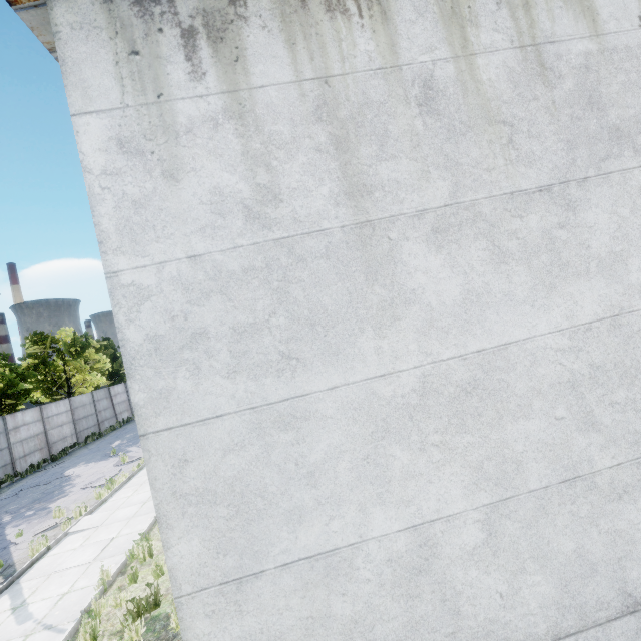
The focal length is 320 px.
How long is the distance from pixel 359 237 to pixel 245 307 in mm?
1182

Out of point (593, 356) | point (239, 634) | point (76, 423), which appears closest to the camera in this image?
point (239, 634)

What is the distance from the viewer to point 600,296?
307 centimetres

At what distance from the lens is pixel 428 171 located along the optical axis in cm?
297

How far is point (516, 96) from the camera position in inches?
122

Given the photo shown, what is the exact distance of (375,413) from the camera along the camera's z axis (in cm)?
281

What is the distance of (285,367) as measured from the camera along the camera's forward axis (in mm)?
2766

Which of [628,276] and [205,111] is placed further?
[628,276]

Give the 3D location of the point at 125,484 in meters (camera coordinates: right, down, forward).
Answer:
(-8.20, 6.89, 13.48)

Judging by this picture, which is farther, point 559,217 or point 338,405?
point 559,217

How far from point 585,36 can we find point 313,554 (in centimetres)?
553

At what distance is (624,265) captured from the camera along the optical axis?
10.2 feet

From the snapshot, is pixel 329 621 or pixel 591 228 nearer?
pixel 329 621

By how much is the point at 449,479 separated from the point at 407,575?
889 millimetres

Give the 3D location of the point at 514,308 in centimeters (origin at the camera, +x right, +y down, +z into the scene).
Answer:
(180, -11, 298)

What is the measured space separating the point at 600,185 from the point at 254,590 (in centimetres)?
485

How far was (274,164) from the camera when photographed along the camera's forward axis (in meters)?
2.85

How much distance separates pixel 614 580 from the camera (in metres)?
2.94

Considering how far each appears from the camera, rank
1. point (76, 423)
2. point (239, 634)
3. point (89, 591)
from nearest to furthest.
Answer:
point (239, 634), point (89, 591), point (76, 423)

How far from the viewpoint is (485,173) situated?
3.02m

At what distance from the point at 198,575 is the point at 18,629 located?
7526 millimetres

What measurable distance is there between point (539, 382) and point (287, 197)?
2850 mm

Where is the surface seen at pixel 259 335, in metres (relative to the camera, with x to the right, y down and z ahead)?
(-0.52, 0.13, 2.76)
